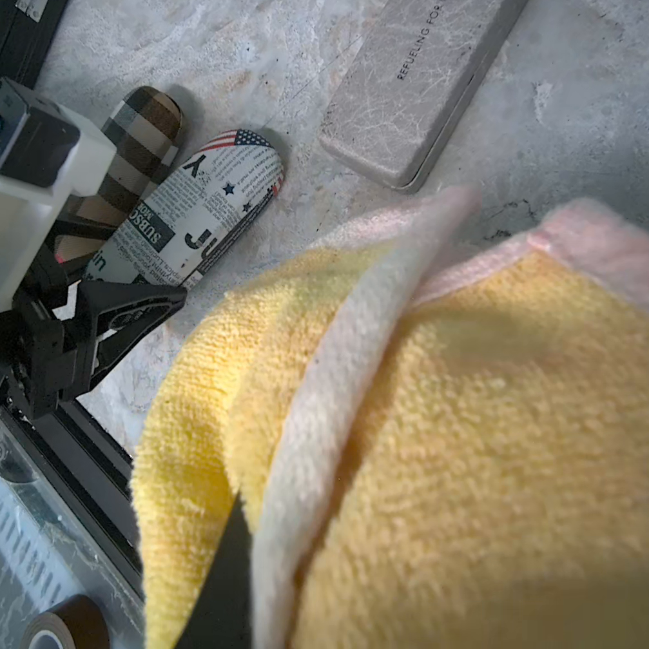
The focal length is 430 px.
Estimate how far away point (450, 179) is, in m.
0.264
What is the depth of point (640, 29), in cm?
24.1
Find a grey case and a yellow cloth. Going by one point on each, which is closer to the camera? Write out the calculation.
Grey case: pixel (439, 39), depth ≈ 25.2 cm
Yellow cloth: pixel (494, 446), depth ≈ 7.1 cm
Compare the depths: 7.1 < 25.2
Answer: yellow cloth
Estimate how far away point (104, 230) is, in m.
0.326
